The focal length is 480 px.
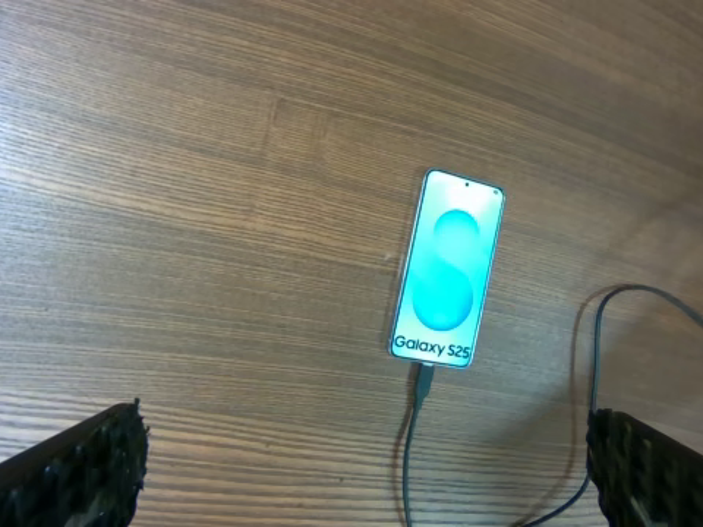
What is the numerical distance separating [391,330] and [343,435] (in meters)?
0.09

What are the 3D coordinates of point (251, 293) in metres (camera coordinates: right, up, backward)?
(-0.069, -0.021, -0.334)

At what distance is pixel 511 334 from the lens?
39.1 centimetres

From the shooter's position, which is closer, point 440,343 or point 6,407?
point 6,407

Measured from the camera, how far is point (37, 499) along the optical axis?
7.0 cm

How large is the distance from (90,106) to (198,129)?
6.5cm

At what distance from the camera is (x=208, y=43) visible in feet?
1.06

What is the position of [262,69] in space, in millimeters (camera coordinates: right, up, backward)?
(-61, 134, -332)

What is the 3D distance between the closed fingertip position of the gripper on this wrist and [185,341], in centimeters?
25.7

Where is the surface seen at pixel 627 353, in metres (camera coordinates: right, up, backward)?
(0.256, -0.084, -0.425)

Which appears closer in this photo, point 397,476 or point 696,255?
point 397,476

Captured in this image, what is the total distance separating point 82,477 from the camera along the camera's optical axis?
7.9 centimetres

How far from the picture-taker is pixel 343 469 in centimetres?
35.6

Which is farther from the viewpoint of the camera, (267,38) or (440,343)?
(440,343)

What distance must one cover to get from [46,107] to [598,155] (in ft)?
1.38

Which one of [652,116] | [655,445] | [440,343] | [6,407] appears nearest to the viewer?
[655,445]

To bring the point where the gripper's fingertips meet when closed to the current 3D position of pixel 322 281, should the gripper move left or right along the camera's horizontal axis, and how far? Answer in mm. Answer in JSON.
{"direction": "left", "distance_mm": 24}

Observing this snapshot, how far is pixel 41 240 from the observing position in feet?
0.98

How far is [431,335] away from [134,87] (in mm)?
268

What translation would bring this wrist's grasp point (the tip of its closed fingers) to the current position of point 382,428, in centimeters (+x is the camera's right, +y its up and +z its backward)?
(2.1, -9.3, -26.9)

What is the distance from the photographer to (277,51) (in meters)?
0.33

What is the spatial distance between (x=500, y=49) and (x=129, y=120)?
0.28 m

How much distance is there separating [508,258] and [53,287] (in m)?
0.33

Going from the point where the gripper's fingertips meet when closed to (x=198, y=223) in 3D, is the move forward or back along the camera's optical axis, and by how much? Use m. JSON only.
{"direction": "forward", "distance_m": 0.229}

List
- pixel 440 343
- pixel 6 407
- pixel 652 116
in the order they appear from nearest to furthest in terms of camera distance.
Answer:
pixel 6 407, pixel 440 343, pixel 652 116

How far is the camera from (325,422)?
352 millimetres

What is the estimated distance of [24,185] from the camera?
0.30 metres
